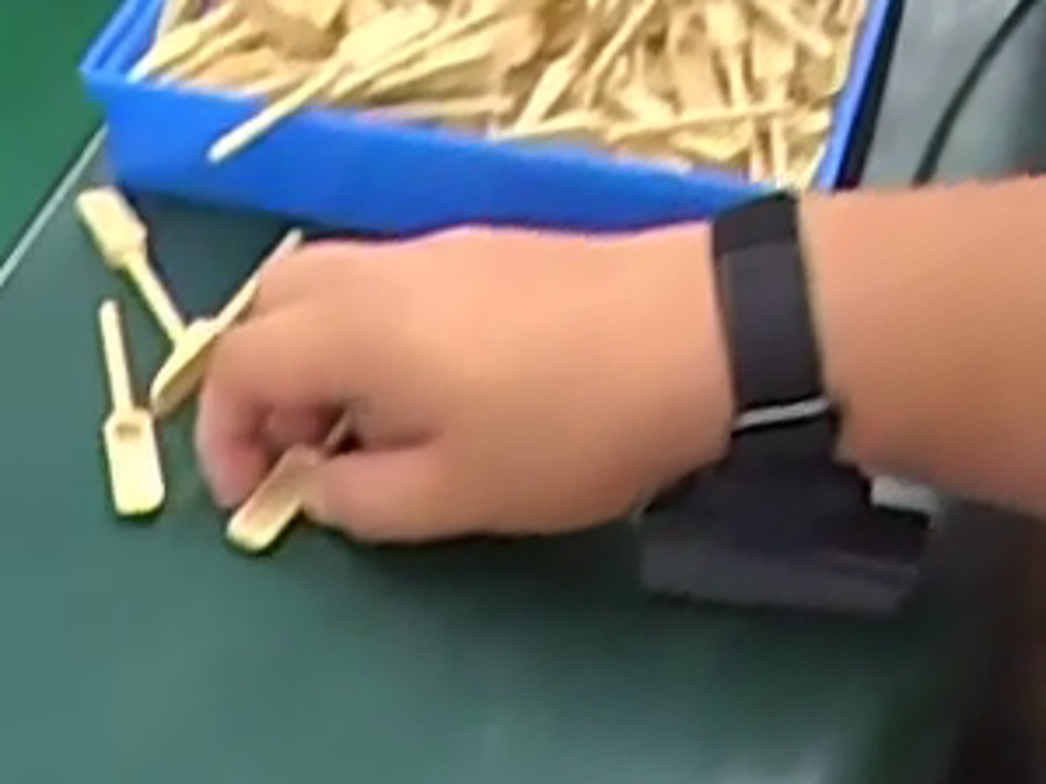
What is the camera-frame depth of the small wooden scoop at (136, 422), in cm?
59.7
